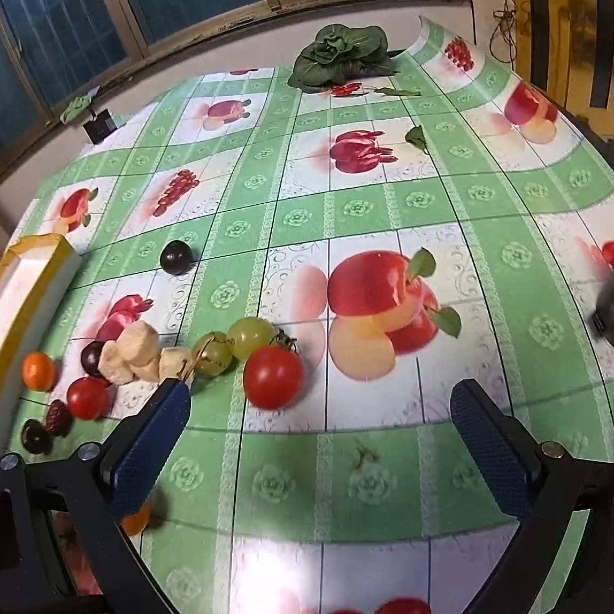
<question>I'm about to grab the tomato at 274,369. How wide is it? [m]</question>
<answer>Approximately 0.030 m.</answer>
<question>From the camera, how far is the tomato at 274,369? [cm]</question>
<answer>Maybe 15.5 cm.</answer>
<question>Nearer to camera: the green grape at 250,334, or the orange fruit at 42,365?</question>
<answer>The nearer one is the green grape.</answer>
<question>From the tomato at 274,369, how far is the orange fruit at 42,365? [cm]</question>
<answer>It comes to 22.3 cm.</answer>
